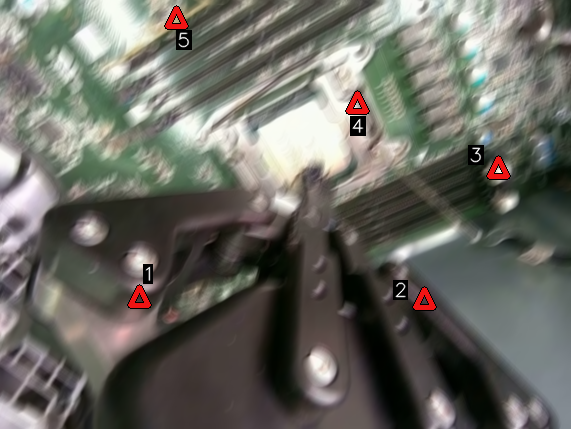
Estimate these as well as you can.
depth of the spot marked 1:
6.6 cm
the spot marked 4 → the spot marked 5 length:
9.6 cm
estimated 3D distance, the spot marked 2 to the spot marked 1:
8.3 cm
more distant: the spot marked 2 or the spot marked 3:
the spot marked 3
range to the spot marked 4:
17.9 cm
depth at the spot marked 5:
16.5 cm
